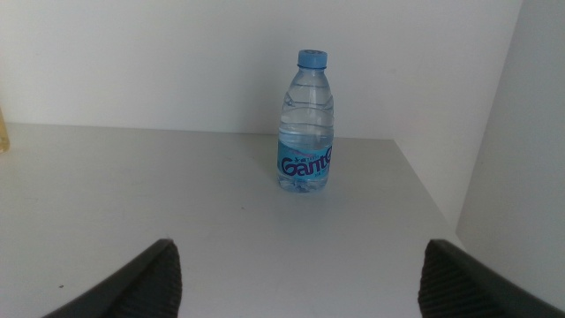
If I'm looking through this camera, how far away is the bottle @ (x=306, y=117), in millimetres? 469 mm
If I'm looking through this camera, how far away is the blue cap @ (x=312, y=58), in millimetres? 458 mm
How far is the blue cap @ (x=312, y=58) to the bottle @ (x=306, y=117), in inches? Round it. 3 in
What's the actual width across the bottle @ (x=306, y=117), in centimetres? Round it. 6 cm
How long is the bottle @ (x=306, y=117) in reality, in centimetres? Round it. 17 cm
